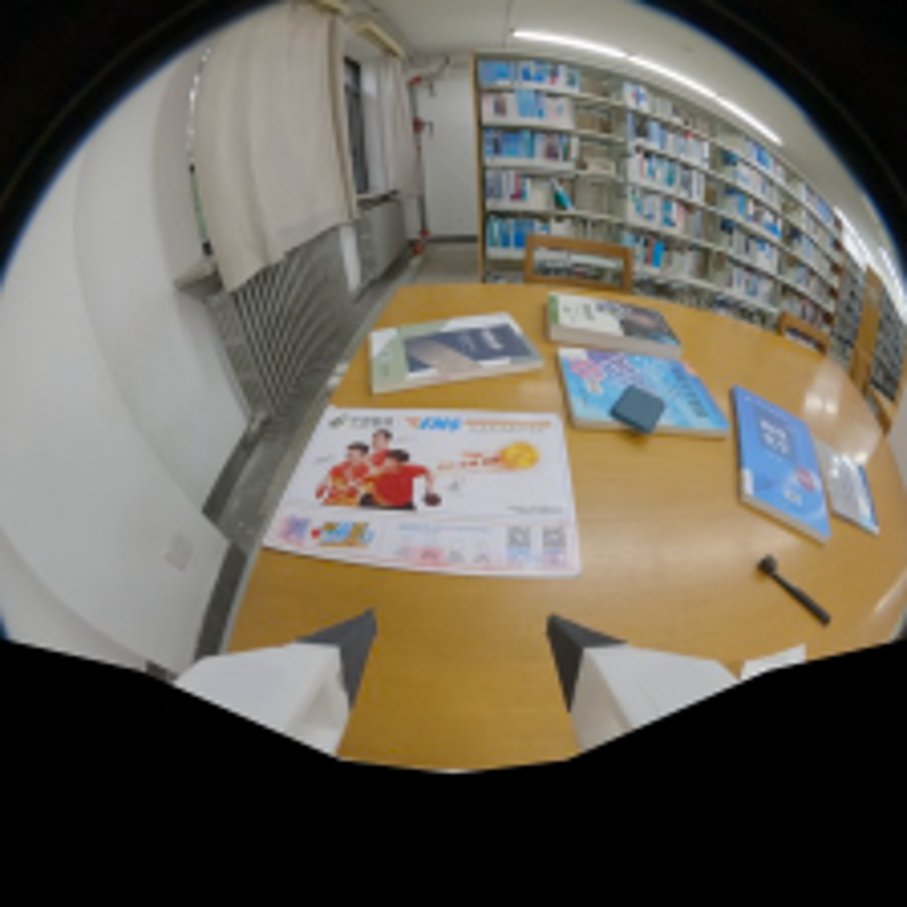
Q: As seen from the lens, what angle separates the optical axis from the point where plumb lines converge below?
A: 44°.
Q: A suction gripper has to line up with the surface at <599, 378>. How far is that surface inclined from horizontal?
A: 1°.
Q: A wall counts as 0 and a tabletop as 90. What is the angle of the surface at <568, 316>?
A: 90°.
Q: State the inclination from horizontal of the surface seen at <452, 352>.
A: 1°.
